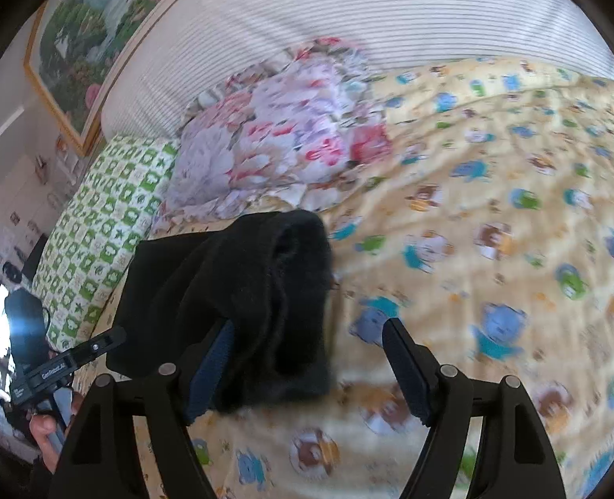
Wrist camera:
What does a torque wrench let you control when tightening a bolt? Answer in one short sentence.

It lets you control how much turning force is applied to the bolt.

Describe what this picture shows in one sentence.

A crumpled black cloth lies on a bed with a cartoon-patterned cream sheet, near floral and green-patterned fabric, with dark gripper fingers in the foreground.

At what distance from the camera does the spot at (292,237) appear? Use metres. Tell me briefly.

It's roughly 0.128 m from the lens.

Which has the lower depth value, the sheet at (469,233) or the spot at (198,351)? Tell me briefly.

It looks like the spot at (198,351) is nearer.

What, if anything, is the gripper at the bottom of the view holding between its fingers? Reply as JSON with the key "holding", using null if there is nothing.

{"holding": null}

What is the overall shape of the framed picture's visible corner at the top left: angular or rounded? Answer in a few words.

Angular

